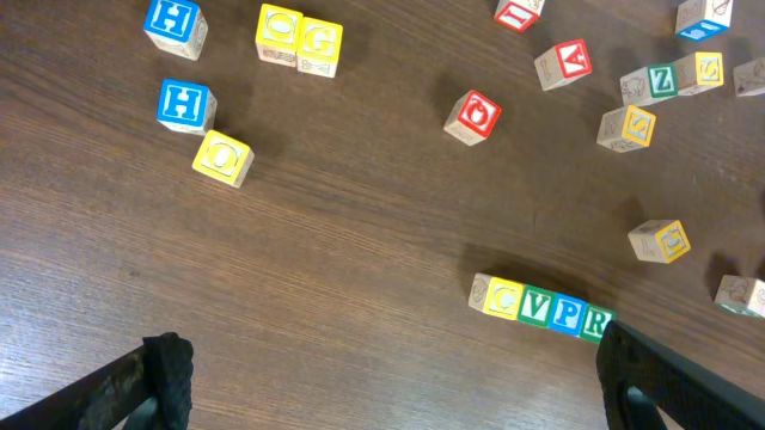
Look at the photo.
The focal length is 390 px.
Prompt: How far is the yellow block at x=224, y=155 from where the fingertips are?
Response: 22.3cm

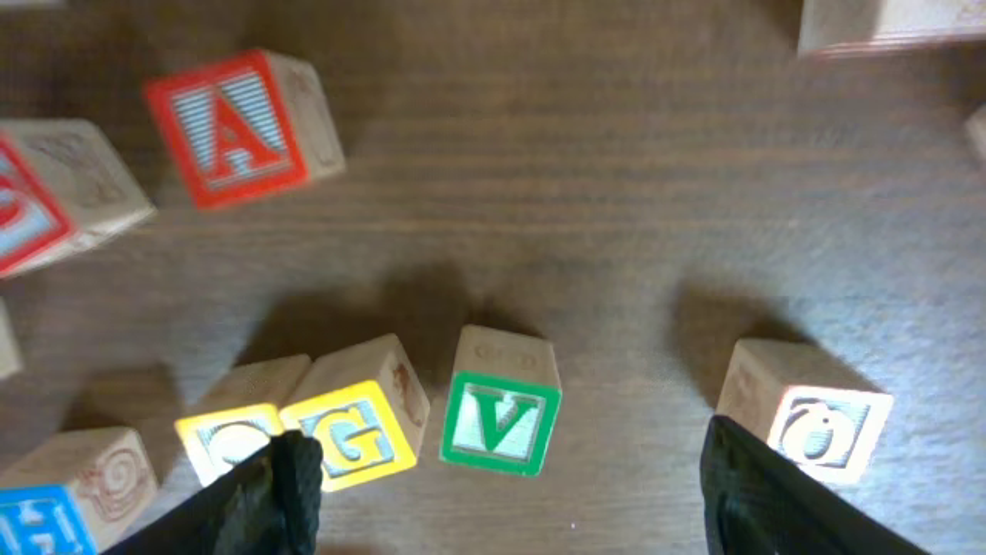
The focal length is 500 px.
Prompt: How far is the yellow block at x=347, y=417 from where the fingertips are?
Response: 6.3cm

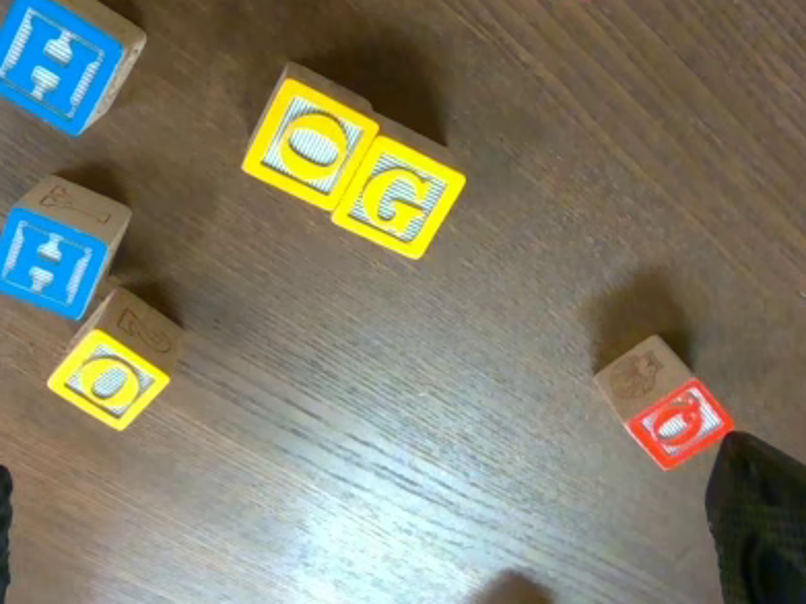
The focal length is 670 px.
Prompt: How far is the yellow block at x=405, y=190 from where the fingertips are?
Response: 11.8cm

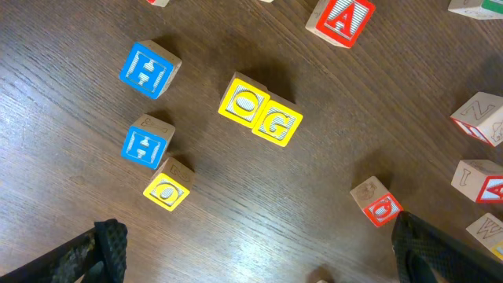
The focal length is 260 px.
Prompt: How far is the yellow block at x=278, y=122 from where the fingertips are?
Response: 11.8cm

